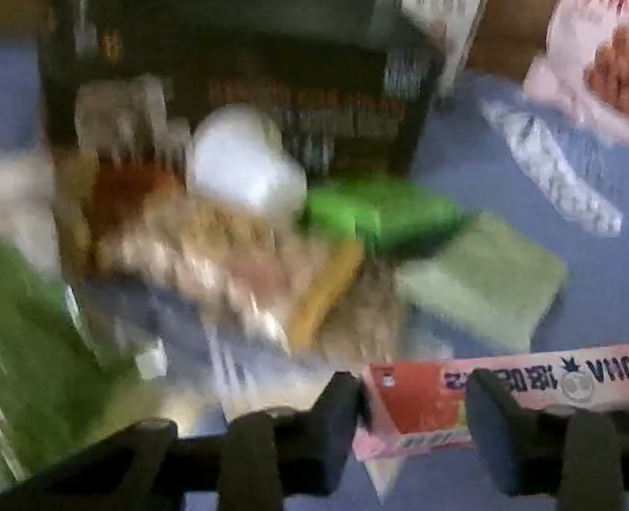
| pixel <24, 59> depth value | 34.6 cm. |
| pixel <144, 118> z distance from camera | 26.2 cm. |
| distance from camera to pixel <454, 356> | 23.7 cm. |
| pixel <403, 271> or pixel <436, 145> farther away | Pixel <436, 145>. |
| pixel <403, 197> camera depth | 27.0 cm. |
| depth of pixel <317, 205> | 25.9 cm. |
